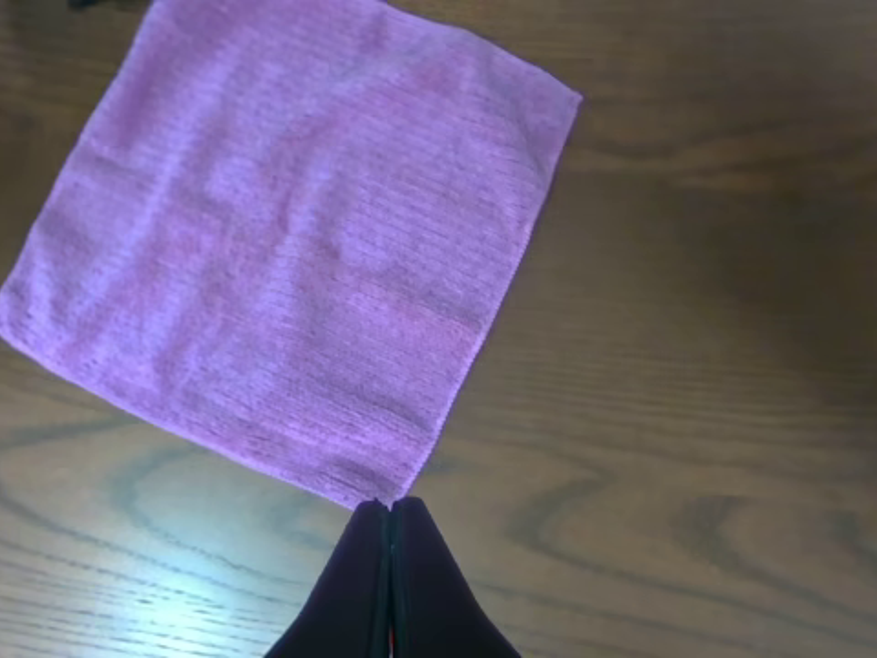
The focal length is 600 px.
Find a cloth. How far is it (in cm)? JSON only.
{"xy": [254, 286], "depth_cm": 36.0}
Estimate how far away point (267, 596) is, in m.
0.334
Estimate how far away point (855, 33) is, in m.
0.363
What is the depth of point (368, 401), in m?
0.345
